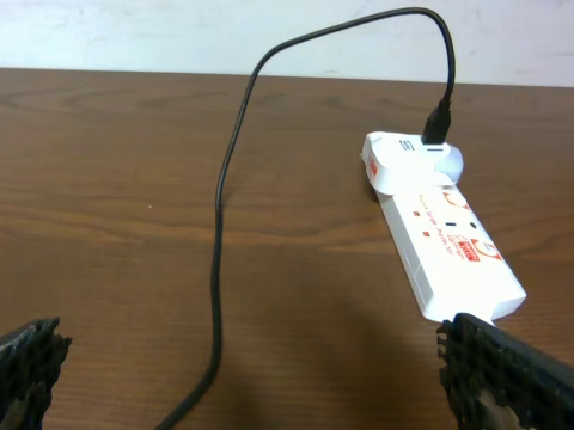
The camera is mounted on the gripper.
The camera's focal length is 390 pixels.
- How far does the arm still need to advance before the fingertips are even with the white adapter located at (464, 281), in centimetres?
- 13.2 centimeters.
- Tell me the sideways distance I'd have to cover to line up with the white adapter located at (464, 281). In centimetres, please.
- Right: 13.8 centimeters.
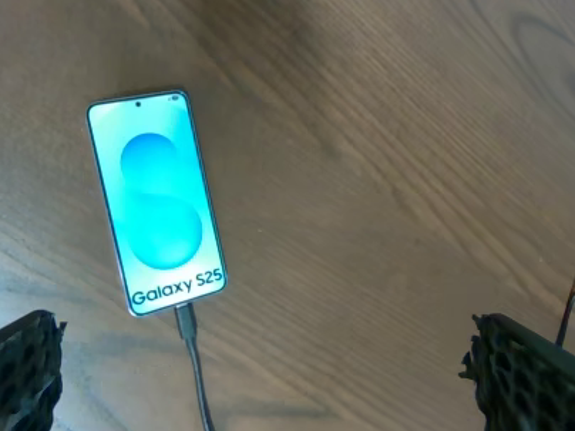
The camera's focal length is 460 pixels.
- How far does the arm still need to advance before the fingertips are even with the phone located at (140, 125), in centimetres?
- 22.4 centimeters.
- Tell me the sideways distance I'd have to cover to line up with the phone located at (140, 125). In centimetres, please.
- Left: 8.4 centimeters.
